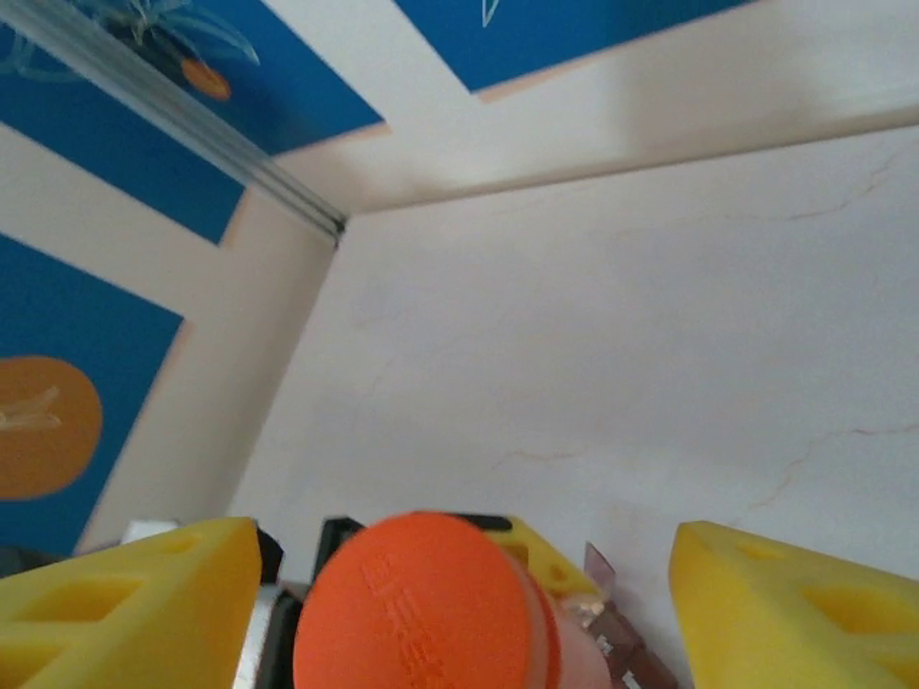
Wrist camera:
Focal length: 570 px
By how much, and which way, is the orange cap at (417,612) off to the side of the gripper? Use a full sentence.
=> The off-center distance of the orange cap at (417,612) from the gripper centerline is 0.009 m to the left.
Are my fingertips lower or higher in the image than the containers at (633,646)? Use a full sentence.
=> In the image, the fingertips appear higher than the containers at (633,646).
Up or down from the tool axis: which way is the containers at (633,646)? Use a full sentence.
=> In the gripper frame, the vertical direction toward the containers at (633,646) is down.
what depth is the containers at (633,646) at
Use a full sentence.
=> Measured from the camera, the containers at (633,646) are 0.357 m away.
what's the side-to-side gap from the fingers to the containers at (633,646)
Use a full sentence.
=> The sideways correction needed to align the end effector with the containers at (633,646) is 0.110 m to the right.
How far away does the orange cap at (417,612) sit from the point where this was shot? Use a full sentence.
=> The orange cap at (417,612) sits 0.107 m from the camera.
